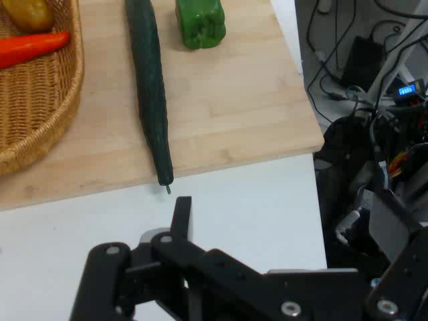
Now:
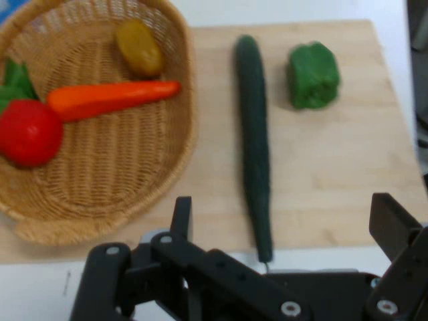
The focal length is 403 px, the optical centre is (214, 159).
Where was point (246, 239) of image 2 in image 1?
[148, 168]
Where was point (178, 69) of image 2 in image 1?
[65, 20]
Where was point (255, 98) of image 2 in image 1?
[144, 38]
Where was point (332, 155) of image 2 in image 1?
[225, 86]
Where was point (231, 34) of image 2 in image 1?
out of view
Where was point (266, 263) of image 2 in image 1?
[167, 185]
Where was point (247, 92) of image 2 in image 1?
[136, 33]
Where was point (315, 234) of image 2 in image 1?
[213, 156]
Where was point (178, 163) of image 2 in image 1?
[65, 97]
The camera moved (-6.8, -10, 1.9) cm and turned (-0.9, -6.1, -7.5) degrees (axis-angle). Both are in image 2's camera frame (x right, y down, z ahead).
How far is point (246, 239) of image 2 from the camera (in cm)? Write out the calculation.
In image 1: (148, 168)
Lens distortion: small
With the camera's turn undone = (148, 168) rotated by (0.9, 6.1, 7.5) degrees = (191, 156)
Parallax in y = 156 - 239 = -83 px
Pixels from centre = 156 - 159 = -3 px
Depth = (focal length * move down - pixels from centre * move ahead) / parallax = (403 * (-10) - (-3) * 1.9) / (-83) = (-4030 - (-5.7)) / (-83) = -4024.3 / (-83) = 48.5 cm
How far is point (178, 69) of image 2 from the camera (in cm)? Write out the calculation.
In image 1: (65, 20)
Lens distortion: small
With the camera's turn undone = (65, 20) rotated by (0.9, 6.1, 7.5) degrees = (130, 2)
Parallax in y = 2 - 69 = -67 px
Pixels from centre = 2 - 159 = -157 px
Depth = (focal length * move down - pixels from centre * move ahead) / parallax = (403 * (-10) - (-157) * 1.9) / (-67) = (-4030 - (-298.3)) / (-67) = -3731.7 / (-67) = 55.7 cm
